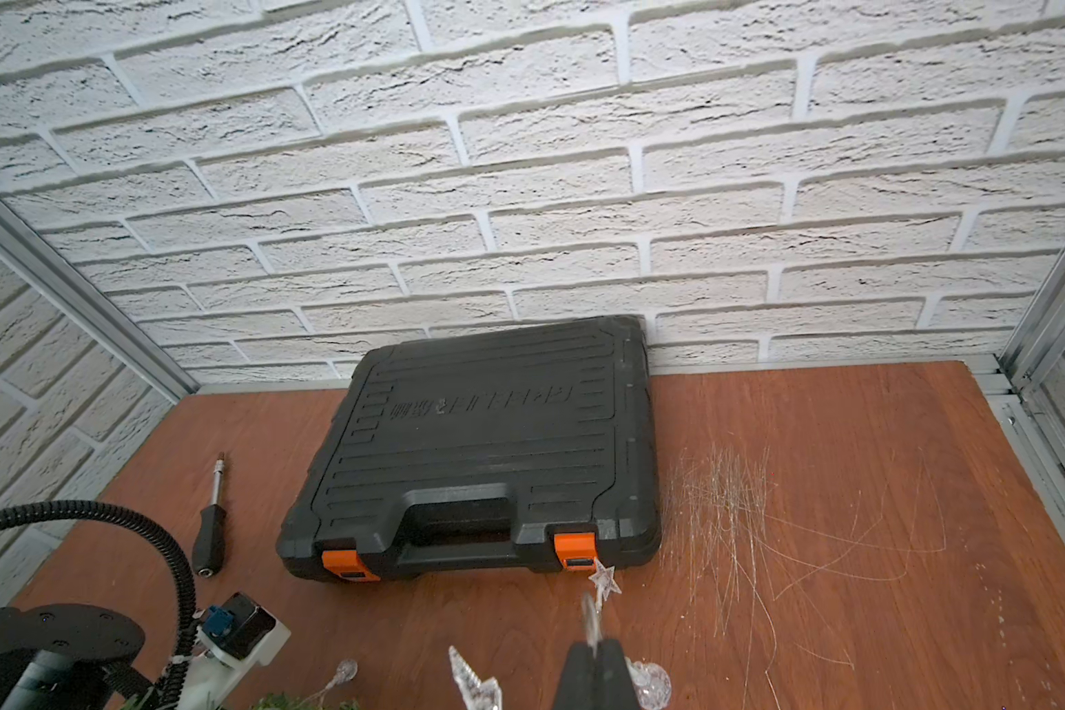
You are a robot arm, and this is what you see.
The nearer to the camera, of the star at <603, 578> and the small screwdriver, is the star.
The breadth of the black case is about 35.9 centimetres.
The black case has a depth from the camera of 47.1 centimetres.
